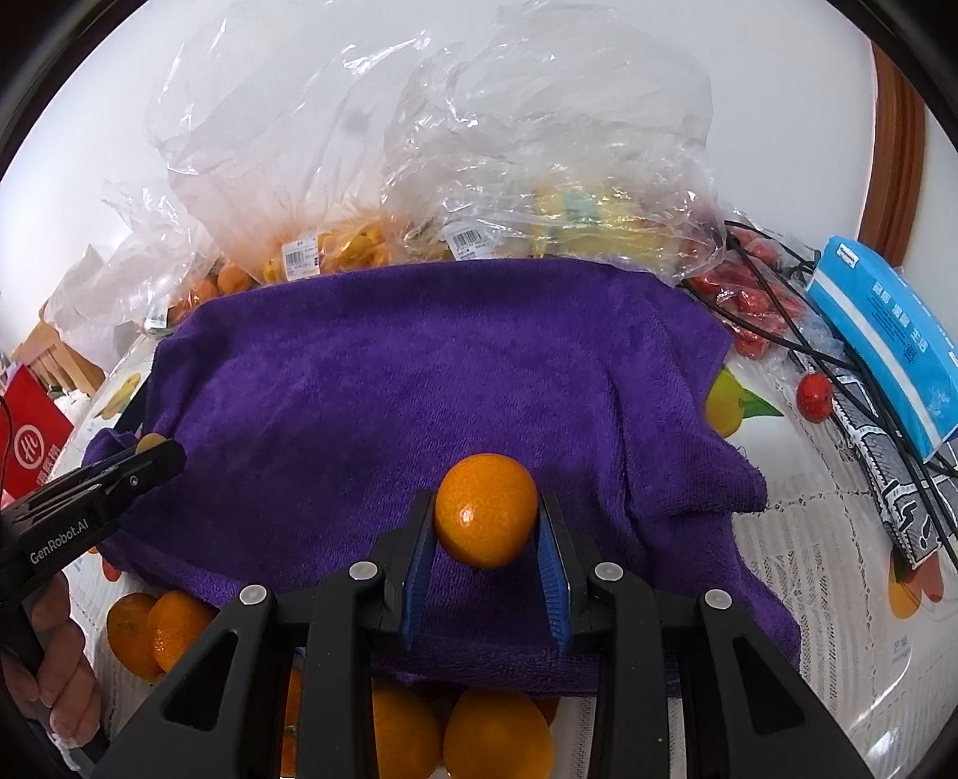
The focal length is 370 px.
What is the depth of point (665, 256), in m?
0.177
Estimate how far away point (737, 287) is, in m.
0.188
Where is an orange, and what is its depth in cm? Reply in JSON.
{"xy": [487, 501], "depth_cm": 10.5}
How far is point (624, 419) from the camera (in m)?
0.153
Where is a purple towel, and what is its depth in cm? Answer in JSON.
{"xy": [317, 401], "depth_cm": 18.8}
